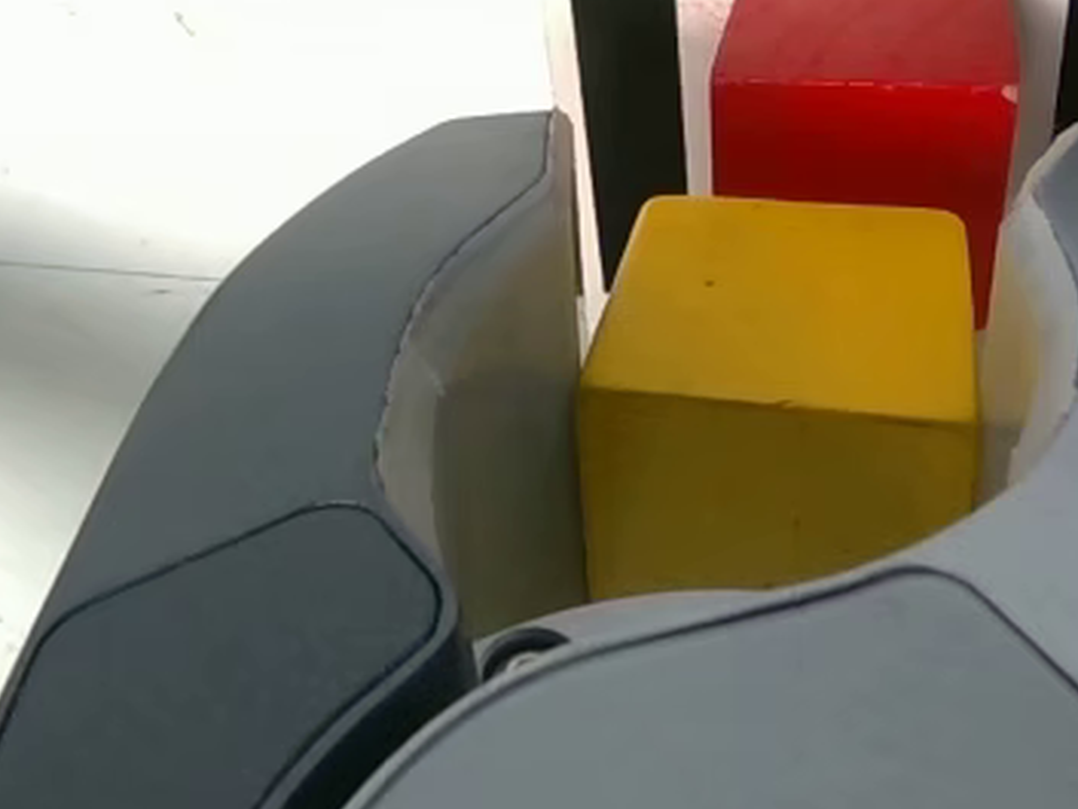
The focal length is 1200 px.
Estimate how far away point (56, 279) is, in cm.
27.6
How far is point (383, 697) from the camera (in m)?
0.065
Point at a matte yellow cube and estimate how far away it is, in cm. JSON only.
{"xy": [786, 398], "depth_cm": 11.5}
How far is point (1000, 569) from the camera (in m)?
0.063
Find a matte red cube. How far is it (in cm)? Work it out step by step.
Pixel: (871, 90)
Edges: (709, 98), (1013, 152)
Size in the image = sqrt((1013 - 709)**2 + (152 - 98)**2) = 309 px
Physical size ~ 4.1 cm
Depth = focal length * physical size / size in the image = 1200 * 4.1 / 309 = 15.9 cm
